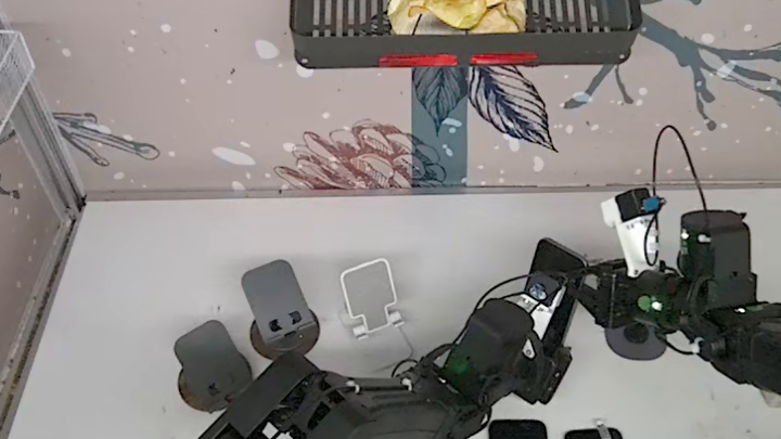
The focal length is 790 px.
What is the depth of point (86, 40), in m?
1.08
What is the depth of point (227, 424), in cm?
58.5
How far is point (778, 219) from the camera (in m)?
1.22
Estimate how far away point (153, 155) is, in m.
1.23
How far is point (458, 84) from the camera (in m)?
1.15
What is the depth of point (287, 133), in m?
1.21
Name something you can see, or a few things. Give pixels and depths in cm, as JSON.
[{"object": "wooden round phone stand", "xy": [283, 322], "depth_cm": 101.1}, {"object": "white wire phone stand", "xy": [369, 291], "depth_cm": 99.7}]
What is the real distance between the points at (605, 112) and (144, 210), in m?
0.73
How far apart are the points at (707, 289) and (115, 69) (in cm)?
83.8
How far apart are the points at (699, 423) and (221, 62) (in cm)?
79.2
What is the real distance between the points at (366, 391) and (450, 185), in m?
0.67
